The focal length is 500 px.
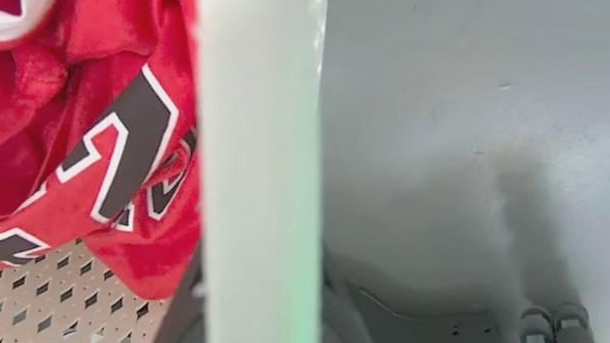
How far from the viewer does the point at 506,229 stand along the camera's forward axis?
1.196 ft

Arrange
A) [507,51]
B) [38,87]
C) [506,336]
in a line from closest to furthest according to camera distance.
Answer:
[38,87] → [507,51] → [506,336]

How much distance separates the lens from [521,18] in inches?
11.93

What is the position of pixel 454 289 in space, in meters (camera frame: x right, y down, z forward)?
(0.114, 0.091, 0.397)

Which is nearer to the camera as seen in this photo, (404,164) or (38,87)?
(38,87)

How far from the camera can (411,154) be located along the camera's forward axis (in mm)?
357

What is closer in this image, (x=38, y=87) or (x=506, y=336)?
(x=38, y=87)

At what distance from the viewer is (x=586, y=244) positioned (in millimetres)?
356

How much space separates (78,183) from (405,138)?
0.231 metres

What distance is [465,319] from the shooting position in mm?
362

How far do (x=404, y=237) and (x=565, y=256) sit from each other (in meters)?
0.108

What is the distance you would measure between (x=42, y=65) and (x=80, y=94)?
1.8 cm

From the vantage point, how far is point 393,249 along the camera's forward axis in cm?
39.6

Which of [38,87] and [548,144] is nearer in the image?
[38,87]

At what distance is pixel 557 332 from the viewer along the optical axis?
1.016 ft

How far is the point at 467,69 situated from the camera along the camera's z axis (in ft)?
1.058

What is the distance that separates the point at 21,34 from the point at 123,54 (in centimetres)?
3.8

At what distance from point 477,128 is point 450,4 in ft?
0.266

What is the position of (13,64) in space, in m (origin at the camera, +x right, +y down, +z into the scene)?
(-0.112, -0.042, 0.181)

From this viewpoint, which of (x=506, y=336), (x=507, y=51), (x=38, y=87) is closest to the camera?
(x=38, y=87)

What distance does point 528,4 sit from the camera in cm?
29.9

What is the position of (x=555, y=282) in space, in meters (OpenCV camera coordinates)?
(0.179, 0.080, 0.374)

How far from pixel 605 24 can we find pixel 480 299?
20.9 centimetres
